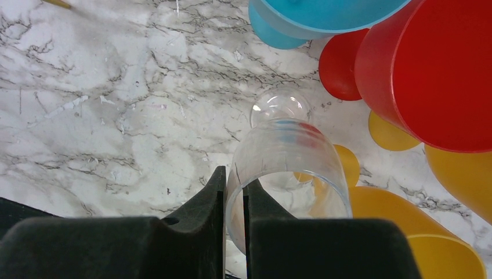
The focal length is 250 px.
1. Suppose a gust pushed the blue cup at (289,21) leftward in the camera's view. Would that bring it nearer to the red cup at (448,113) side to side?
No
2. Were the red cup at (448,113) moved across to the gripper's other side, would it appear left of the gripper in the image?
Yes
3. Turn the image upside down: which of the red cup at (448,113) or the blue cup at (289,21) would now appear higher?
The red cup
